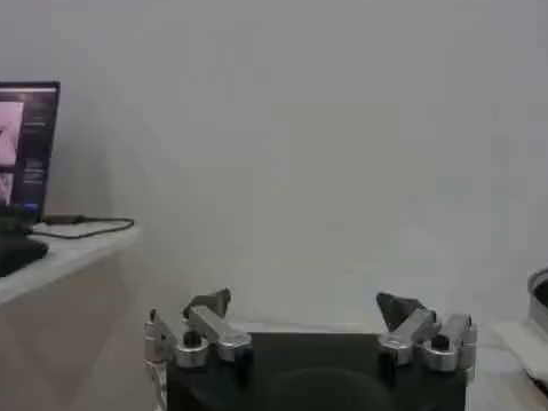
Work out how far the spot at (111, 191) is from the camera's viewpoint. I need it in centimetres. about 82.0cm
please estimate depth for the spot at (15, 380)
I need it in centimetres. about 101.6cm
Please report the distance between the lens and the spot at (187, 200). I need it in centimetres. about 77.5cm
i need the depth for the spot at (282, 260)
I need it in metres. about 0.745m
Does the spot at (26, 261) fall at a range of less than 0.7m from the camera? yes
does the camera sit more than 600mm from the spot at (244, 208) yes
